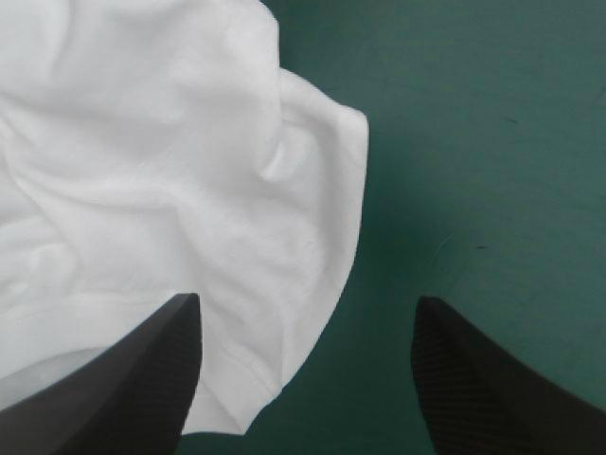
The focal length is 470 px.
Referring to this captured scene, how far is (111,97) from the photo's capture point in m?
0.204

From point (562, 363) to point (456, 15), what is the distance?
15.4 cm

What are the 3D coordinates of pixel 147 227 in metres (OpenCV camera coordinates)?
(-0.072, 0.010, 0.219)

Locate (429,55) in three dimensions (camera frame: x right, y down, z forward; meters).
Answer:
(0.054, -0.064, 0.199)

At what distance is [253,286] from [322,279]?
0.108 feet

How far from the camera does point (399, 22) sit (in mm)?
200

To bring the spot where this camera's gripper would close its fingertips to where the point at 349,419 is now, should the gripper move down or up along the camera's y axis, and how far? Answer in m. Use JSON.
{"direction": "down", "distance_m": 0.067}

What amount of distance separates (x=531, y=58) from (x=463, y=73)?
0.027 metres

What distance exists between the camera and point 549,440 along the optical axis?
0.063 m

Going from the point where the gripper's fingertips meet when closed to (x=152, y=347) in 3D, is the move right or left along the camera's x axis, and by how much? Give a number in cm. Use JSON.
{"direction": "left", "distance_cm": 3.0}

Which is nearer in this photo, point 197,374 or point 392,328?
point 197,374

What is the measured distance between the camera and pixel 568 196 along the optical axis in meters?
0.197

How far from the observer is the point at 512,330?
0.671 feet

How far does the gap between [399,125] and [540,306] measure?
98 mm

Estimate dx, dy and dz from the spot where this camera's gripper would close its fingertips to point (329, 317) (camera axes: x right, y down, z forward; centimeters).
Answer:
(1.1, 1.8, 8.9)

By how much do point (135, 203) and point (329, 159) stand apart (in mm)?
92

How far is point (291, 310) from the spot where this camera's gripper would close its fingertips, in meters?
0.093

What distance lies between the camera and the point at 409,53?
200 mm

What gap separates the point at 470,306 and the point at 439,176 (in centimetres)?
5.8

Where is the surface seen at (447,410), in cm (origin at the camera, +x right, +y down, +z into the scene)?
(3.0, 4.3, 9.8)

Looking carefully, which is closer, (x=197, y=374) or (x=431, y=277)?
(x=197, y=374)

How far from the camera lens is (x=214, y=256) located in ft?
0.716

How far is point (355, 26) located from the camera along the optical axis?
202mm

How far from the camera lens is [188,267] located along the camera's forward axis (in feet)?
0.722

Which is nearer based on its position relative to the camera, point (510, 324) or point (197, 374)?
point (197, 374)
